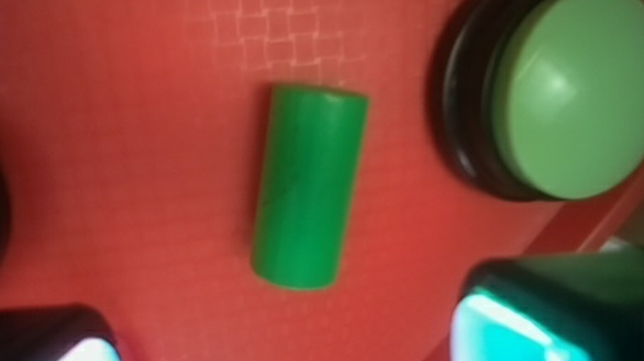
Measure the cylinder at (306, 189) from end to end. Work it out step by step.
Real size ≈ 6.1 cm
Endpoints: (291, 290), (322, 86)
Size in the image = √((322 - 291)² + (290 - 86)²) = 206 px
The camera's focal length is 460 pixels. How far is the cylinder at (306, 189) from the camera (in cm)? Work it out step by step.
Depth = focal length × real size / size in the image = 460 × 6.1 / 206 = 13.6 cm
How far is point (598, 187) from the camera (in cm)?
15.1
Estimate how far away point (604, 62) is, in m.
0.138
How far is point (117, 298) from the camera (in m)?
0.154
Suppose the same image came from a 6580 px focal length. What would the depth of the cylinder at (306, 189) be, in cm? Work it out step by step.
Depth = focal length × real size / size in the image = 6580 × 6.1 / 206 = 194.8 cm
